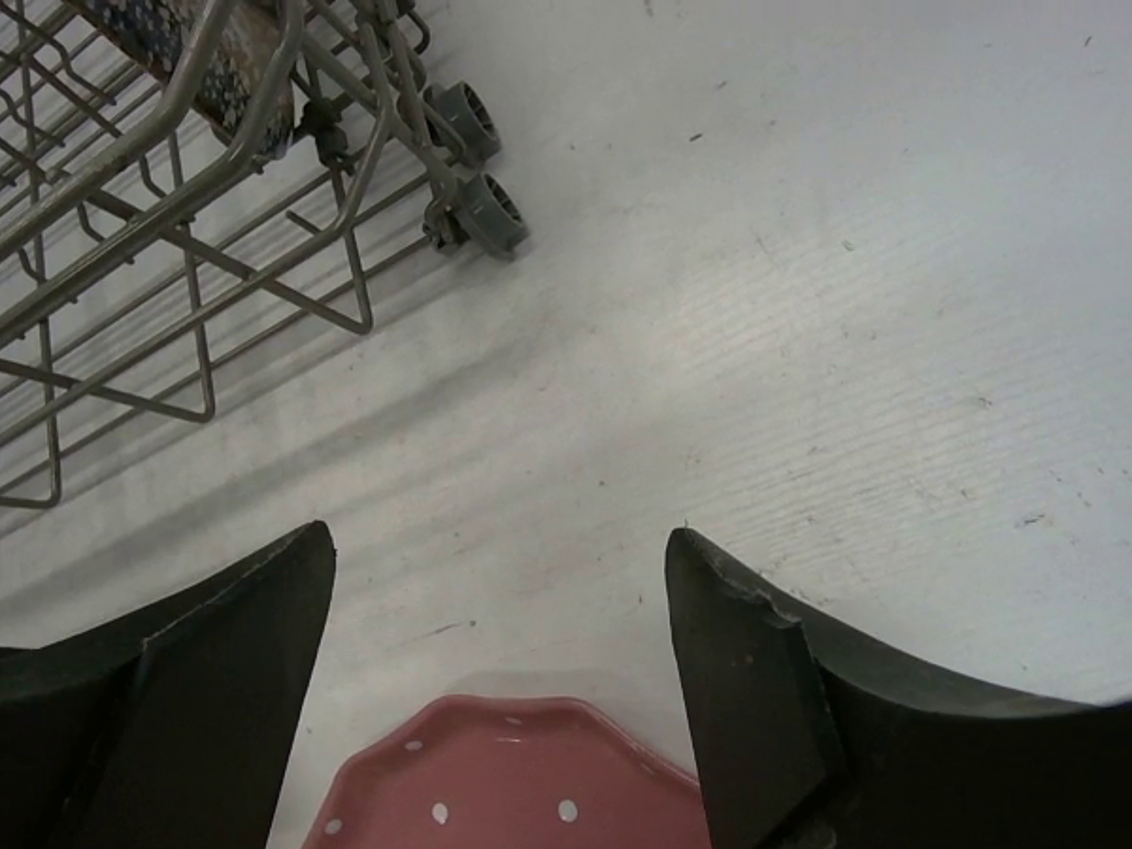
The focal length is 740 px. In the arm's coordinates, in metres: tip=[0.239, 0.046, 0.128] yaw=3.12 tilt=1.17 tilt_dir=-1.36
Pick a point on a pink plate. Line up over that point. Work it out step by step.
Pink plate: at (497, 800)
Spot straight below the gripper: (671, 582)
Offset right in the image ≈ -0.061 m
Offset up in the image ≈ -0.074 m
Image right, in the arm's axes = (cos(yaw), sin(yaw)) = (cos(3.12), sin(3.12)) = (-1.000, 0.022)
Image up, in the arm's axes = (-sin(yaw), cos(yaw)) = (-0.022, -1.000)
Move = offset right · image right + offset up · image up = -0.061 · (-1.000, 0.022) + (-0.074) · (-0.022, -1.000) = (0.063, 0.073) m
Target = tip + move = (0.239, 0.046) + (0.063, 0.073) = (0.302, 0.119) m
Length of the move = √(0.063² + 0.073²) = 0.096 m
Already lined up (within 0.02 m)? 0.096 ≥ 0.02, so no
